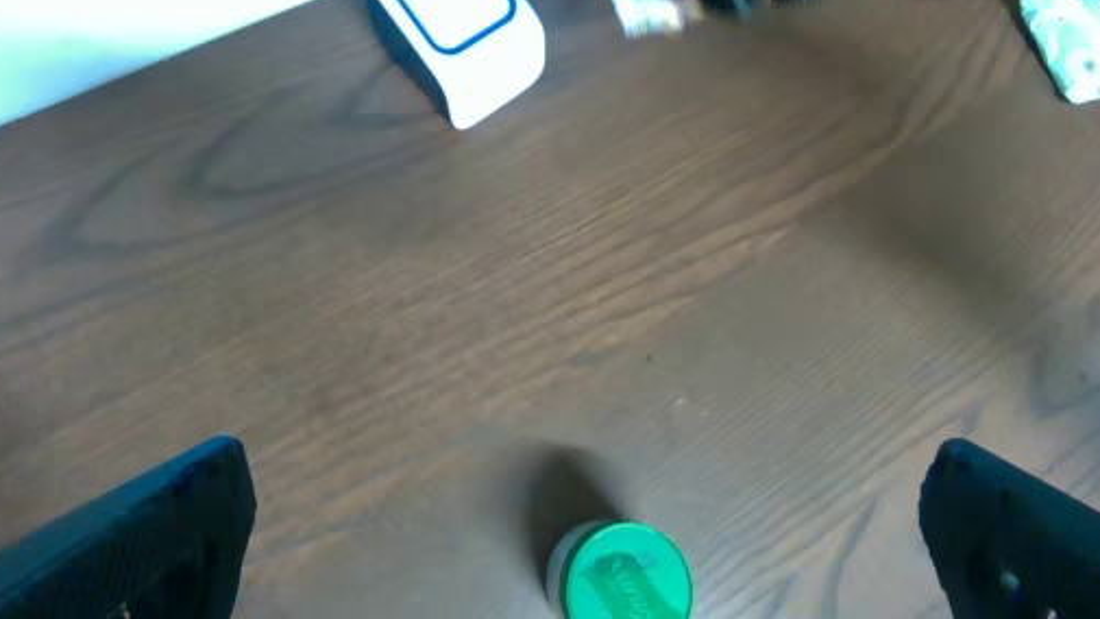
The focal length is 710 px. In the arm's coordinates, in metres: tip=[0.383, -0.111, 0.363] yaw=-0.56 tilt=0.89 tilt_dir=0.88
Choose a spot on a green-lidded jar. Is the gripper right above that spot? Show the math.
Green-lidded jar: at (617, 567)
Spot straight below the gripper: (479, 526)
Gap right in the picture ≈ 0.068 m
Gap up in the picture ≈ -0.020 m
Picture right, in the arm's axes = (cos(yaw), sin(yaw)) = (cos(-0.56), sin(-0.56)) = (0.847, -0.531)
Picture up, in the arm's axes = (-sin(yaw), cos(yaw)) = (0.531, 0.847)
Move = gap right × picture right + gap up × picture up = 0.068 × (0.847, -0.531) + (-0.020) × (0.531, 0.847) = (0.047, -0.053) m
New position = tip + move = (0.383, -0.111) + (0.047, -0.053) = (0.430, -0.164) m
Length of the move = √(0.047² + (-0.053)²) = 0.071 m
Lined up (within 0.02 m)? 0.071 ≥ 0.02, so no
